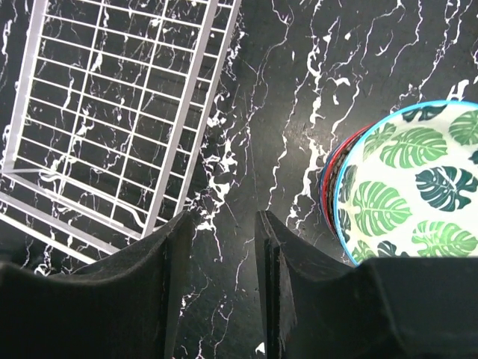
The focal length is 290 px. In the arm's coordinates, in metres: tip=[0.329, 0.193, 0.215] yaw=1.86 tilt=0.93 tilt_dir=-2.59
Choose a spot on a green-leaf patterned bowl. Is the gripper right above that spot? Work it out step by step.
Green-leaf patterned bowl: at (405, 198)
Going straight down, the gripper lands at: (283, 198)
Gap right in the image ≈ 0.107 m
Gap up in the image ≈ 0.005 m
Image right, in the arm's axes = (cos(yaw), sin(yaw)) = (cos(1.86), sin(1.86)) = (-0.285, 0.958)
Image up, in the arm's axes = (-sin(yaw), cos(yaw)) = (-0.958, -0.285)
Move = gap right * image right + gap up * image up = 0.107 * (-0.285, 0.958) + 0.005 * (-0.958, -0.285) = (-0.035, 0.101) m
Target = tip + move = (0.329, 0.193) + (-0.035, 0.101) = (0.294, 0.294) m
Distance to move = sqrt((-0.035)^2 + 0.101^2) = 0.107 m
Lined up (within 0.02 m)? 0.107 >= 0.02, so no
